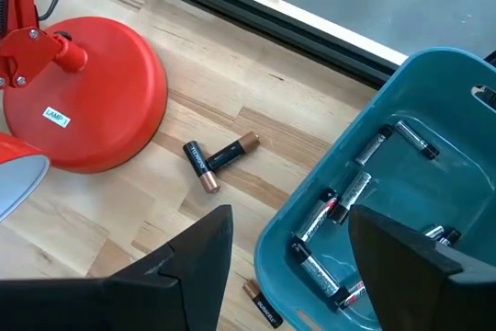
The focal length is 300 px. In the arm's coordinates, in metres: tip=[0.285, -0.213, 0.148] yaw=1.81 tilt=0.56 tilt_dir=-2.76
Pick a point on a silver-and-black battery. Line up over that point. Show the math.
Silver-and-black battery: pixel (329, 196)
Spot straight below the gripper: (292, 222)
Gap right in the picture ≈ 0.032 m
Gap up in the picture ≈ 0.022 m
Picture right, in the arm's axes = (cos(yaw), sin(yaw)) = (cos(1.81), sin(1.81)) = (-0.237, 0.972)
Picture up, in the arm's axes = (-sin(yaw), cos(yaw)) = (-0.972, -0.237)
Move = gap right × picture right + gap up × picture up = 0.032 × (-0.237, 0.972) + 0.022 × (-0.972, -0.237) = (-0.029, 0.026) m
New position = tip + move = (0.285, -0.213) + (-0.029, 0.026) = (0.256, -0.187) m
Length of the move = √((-0.029)² + 0.026²) = 0.039 m
Lined up to begin with (within 0.02 m)? 0.039 ≥ 0.02, so no
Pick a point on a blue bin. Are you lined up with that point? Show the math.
Blue bin: pixel (478, 191)
Spot straight below the gripper: (292, 222)
Gap right in the picture ≈ 0.162 m
Gap up in the picture ≈ 0.027 m
Picture right, in the arm's axes = (cos(yaw), sin(yaw)) = (cos(1.81), sin(1.81)) = (-0.237, 0.972)
Picture up, in the arm's axes = (-sin(yaw), cos(yaw)) = (-0.972, -0.237)
Move = gap right × picture right + gap up × picture up = 0.162 × (-0.237, 0.972) + 0.027 × (-0.972, -0.237) = (-0.065, 0.151) m
New position = tip + move = (0.285, -0.213) + (-0.065, 0.151) = (0.220, -0.062) m
Length of the move = √((-0.065)² + 0.151²) = 0.164 m
Lined up (within 0.02 m)? 0.164 ≥ 0.02, so no
